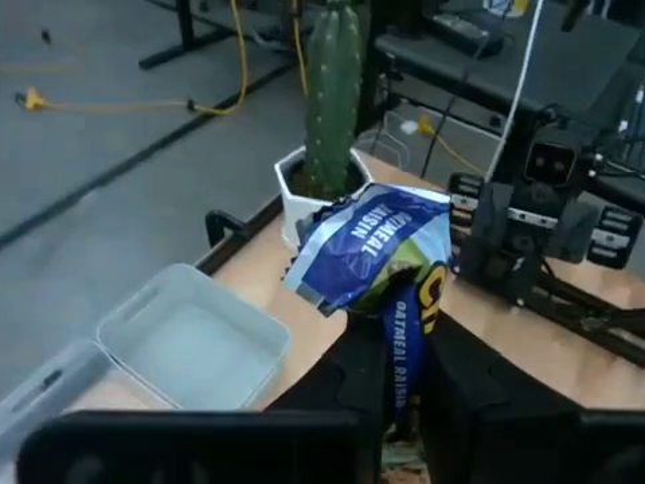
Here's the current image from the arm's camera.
additional distance point (192, 96) beyond point (168, 202) = 0.62 meters.
point (245, 114) vs point (389, 339) farther = Point (245, 114).
distance from camera to point (93, 53) = 2.93 meters.
point (219, 88) distance from viewpoint = 2.72 meters.
distance camera to point (161, 42) = 3.08 meters.
distance from point (219, 88) to point (93, 53) = 0.94 meters.
